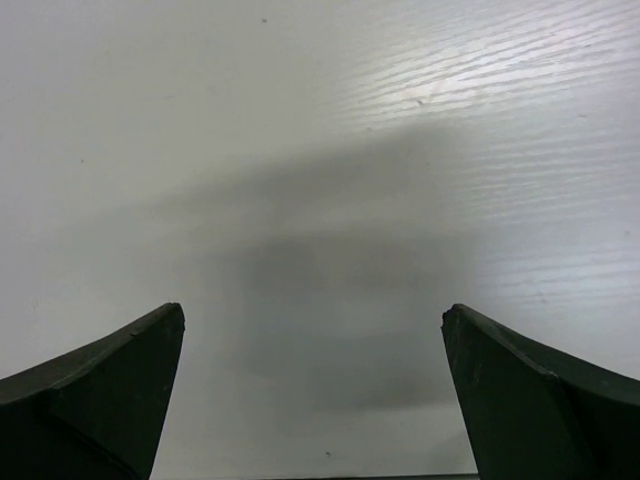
**What's the depth to the table at (312, 316)?
(A) 0.103 metres
(B) 0.217 metres
(C) 0.049 metres**
B

**I want to know how far point (610, 334) is from the camera.
(A) 0.132 metres
(B) 0.190 metres**
B

**Tell me how far into the scene point (311, 246) sits, measured from the camera.
(A) 0.359 metres
(B) 0.209 metres**
B

**Which is farther from the spot the photo was taken from, point (188, 417) or point (82, 89)?
(A) point (82, 89)
(B) point (188, 417)**
B

**Is the camera more than 0.1 metres away from point (607, 285)?
(A) No
(B) Yes**
B

